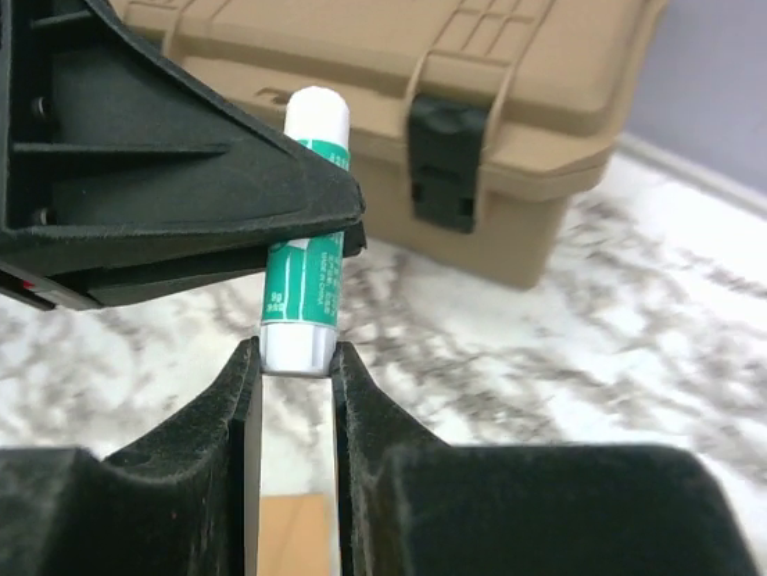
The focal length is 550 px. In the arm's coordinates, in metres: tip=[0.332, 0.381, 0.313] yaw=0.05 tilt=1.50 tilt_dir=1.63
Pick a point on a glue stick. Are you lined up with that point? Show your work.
Glue stick: at (303, 279)
Spot straight below the gripper: (306, 355)
Error right in the image ≈ 0.003 m
Error up in the image ≈ 0.007 m
Image right, in the arm's axes = (cos(yaw), sin(yaw)) = (cos(0.05), sin(0.05)) = (0.999, 0.050)
Image up, in the arm's axes = (-sin(yaw), cos(yaw)) = (-0.050, 0.999)
Move = error right * image right + error up * image up = 0.003 * (0.999, 0.050) + 0.007 * (-0.050, 0.999) = (0.003, 0.007) m
Target = tip + move = (0.332, 0.381) + (0.003, 0.007) = (0.335, 0.388) m
Distance to move = sqrt(0.003^2 + 0.007^2) = 0.008 m
Lined up (within 0.02 m)? 0.008 < 0.02, so yes
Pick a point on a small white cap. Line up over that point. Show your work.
Small white cap: at (318, 114)
Spot straight below the gripper: (306, 355)
Error right in the image ≈ 0.009 m
Error up in the image ≈ 0.048 m
Image right, in the arm's axes = (cos(yaw), sin(yaw)) = (cos(0.05), sin(0.05)) = (0.999, 0.050)
Image up, in the arm's axes = (-sin(yaw), cos(yaw)) = (-0.050, 0.999)
Move = error right * image right + error up * image up = 0.009 * (0.999, 0.050) + 0.048 * (-0.050, 0.999) = (0.007, 0.048) m
Target = tip + move = (0.332, 0.381) + (0.007, 0.048) = (0.339, 0.429) m
Distance to move = sqrt(0.007^2 + 0.048^2) = 0.049 m
Lined up already (within 0.02 m)? 0.049 >= 0.02, so no
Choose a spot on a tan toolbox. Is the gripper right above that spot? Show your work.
Tan toolbox: at (484, 64)
Spot straight below the gripper: (306, 355)
Error right in the image ≈ 0.093 m
Error up in the image ≈ 0.230 m
Image right, in the arm's axes = (cos(yaw), sin(yaw)) = (cos(0.05), sin(0.05)) = (0.999, 0.050)
Image up, in the arm's axes = (-sin(yaw), cos(yaw)) = (-0.050, 0.999)
Move = error right * image right + error up * image up = 0.093 * (0.999, 0.050) + 0.230 * (-0.050, 0.999) = (0.081, 0.234) m
Target = tip + move = (0.332, 0.381) + (0.081, 0.234) = (0.413, 0.615) m
Distance to move = sqrt(0.081^2 + 0.234^2) = 0.248 m
Lined up (within 0.02 m)? 0.248 >= 0.02, so no
